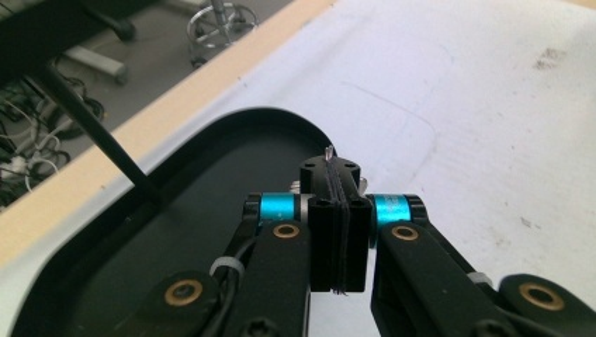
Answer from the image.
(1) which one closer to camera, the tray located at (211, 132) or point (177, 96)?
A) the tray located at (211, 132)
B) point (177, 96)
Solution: A
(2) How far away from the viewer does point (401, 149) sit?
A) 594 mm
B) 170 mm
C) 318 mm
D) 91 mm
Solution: C
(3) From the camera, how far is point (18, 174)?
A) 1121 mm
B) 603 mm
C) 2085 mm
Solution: A
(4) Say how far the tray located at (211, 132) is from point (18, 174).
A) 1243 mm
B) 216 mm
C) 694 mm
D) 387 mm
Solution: A
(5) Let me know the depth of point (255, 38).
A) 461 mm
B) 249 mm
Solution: A
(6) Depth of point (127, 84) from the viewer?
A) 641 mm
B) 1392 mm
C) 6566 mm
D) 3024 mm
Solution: B
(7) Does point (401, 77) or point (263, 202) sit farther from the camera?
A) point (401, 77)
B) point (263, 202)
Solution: A
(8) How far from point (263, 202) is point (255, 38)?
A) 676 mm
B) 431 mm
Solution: B
